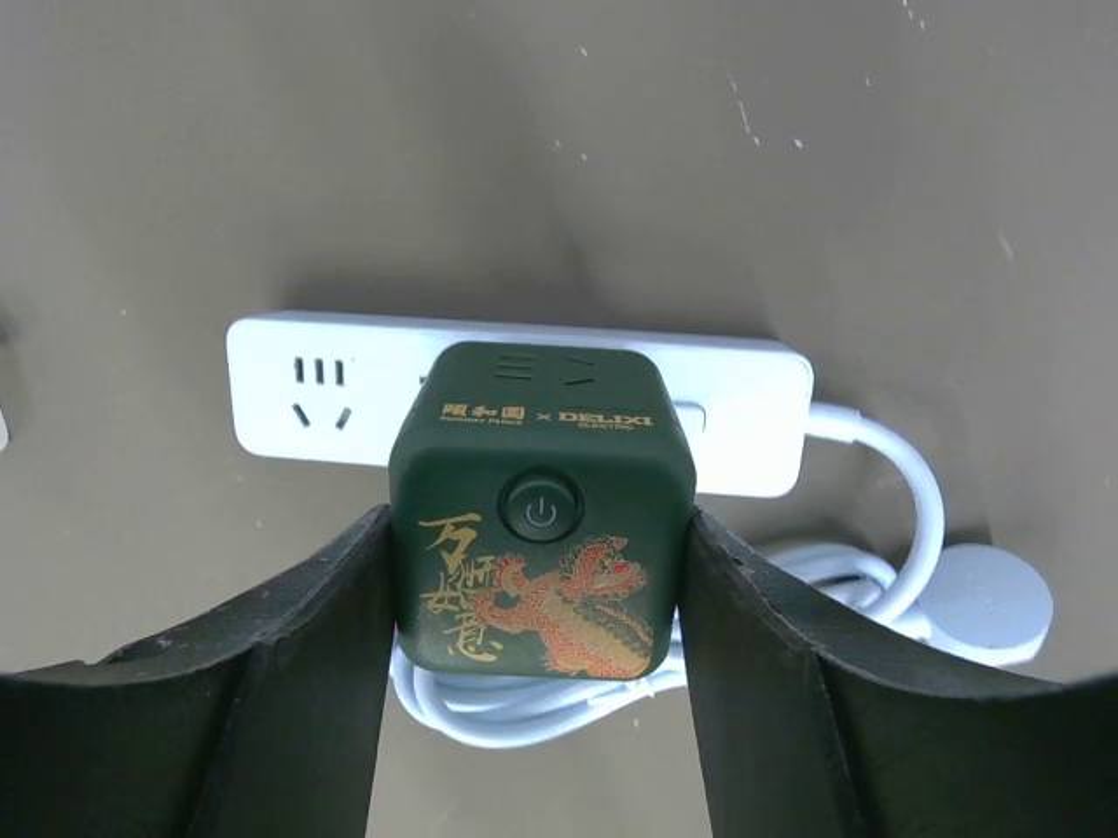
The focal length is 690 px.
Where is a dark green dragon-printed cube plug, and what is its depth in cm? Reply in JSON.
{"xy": [542, 470], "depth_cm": 11.9}
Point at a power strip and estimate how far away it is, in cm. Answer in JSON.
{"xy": [324, 384], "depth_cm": 20.7}
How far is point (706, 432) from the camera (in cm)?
20.0
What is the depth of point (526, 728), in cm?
22.9
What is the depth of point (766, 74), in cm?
19.5
